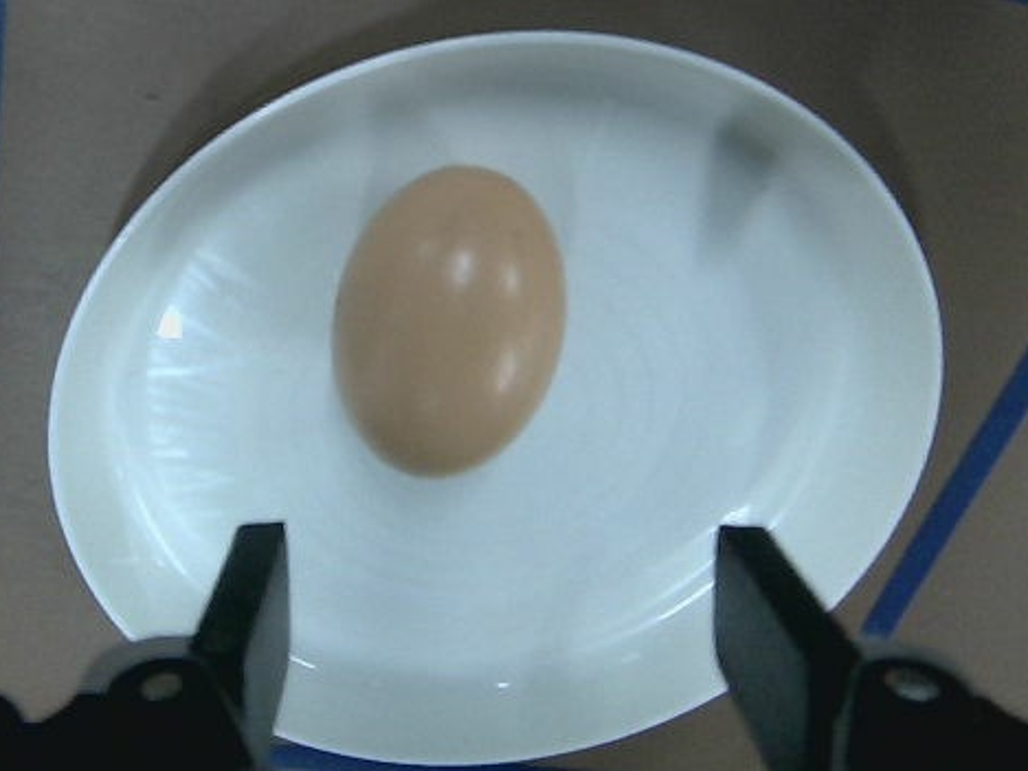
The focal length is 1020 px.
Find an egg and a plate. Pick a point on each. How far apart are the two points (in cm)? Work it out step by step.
Egg: at (449, 317), depth ≈ 20.8 cm
Plate: at (789, 286), depth ≈ 21.5 cm
Gap in the image plane ≈ 7.3 cm
Depth gap = 21.5 − 20.8 = 0.7 cm
Straight-line distance = √(gap in the image plane² + depth gap²) = √(7.3² + 0.7²) = 7.3 cm
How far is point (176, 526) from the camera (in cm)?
23.1
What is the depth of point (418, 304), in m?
0.207
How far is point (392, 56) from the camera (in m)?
0.180
